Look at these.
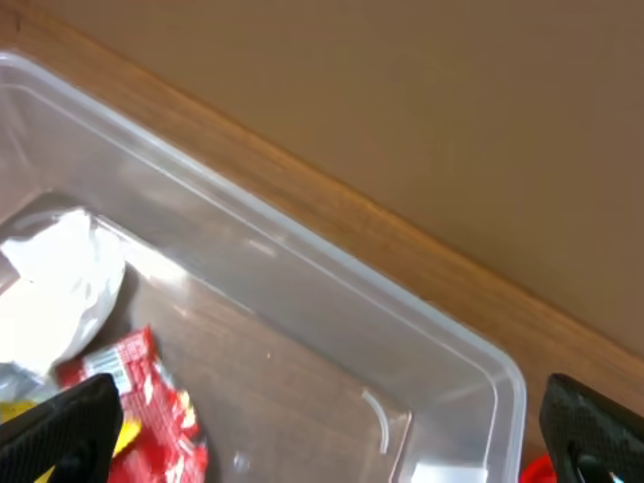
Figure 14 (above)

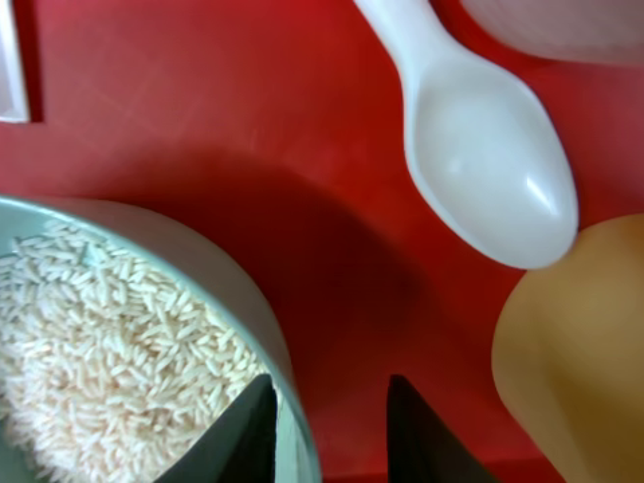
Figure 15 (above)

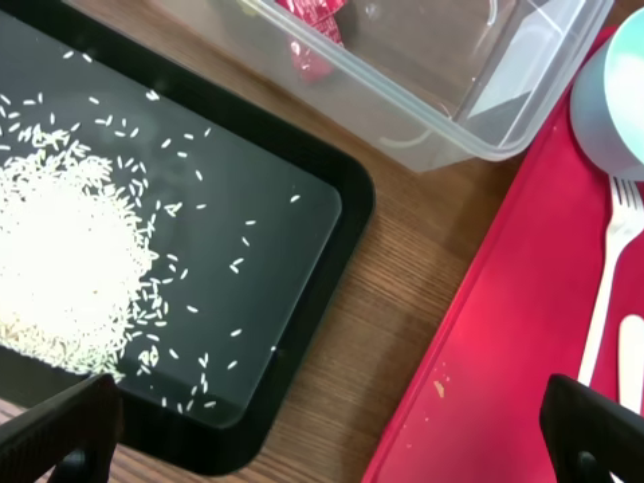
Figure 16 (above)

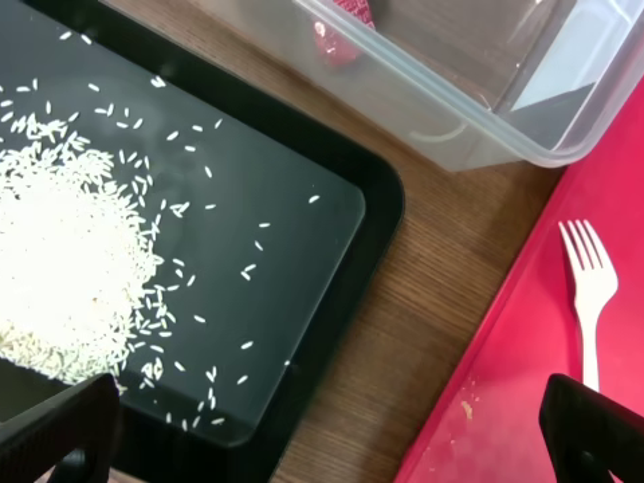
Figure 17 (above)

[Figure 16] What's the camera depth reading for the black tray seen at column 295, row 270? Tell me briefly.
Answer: 27.4 centimeters or so.
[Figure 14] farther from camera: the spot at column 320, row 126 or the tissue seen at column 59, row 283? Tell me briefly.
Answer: It would be the spot at column 320, row 126.
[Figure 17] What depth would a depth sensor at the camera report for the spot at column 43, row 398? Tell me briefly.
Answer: The camera is 22.0 centimeters from the spot at column 43, row 398.
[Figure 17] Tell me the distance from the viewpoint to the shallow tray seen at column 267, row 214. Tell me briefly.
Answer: Maybe 24.4 centimeters.
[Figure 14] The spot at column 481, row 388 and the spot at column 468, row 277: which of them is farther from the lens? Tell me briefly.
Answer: That's the spot at column 468, row 277.
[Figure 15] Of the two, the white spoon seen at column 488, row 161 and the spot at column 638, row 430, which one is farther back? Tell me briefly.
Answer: It would be the white spoon seen at column 488, row 161.
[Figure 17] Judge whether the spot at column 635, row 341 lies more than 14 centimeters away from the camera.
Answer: Yes.
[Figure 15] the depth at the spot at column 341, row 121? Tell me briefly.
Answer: Maybe 10.8 centimeters.
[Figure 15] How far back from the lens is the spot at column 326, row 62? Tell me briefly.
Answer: Somewhere near 10.4 centimeters.
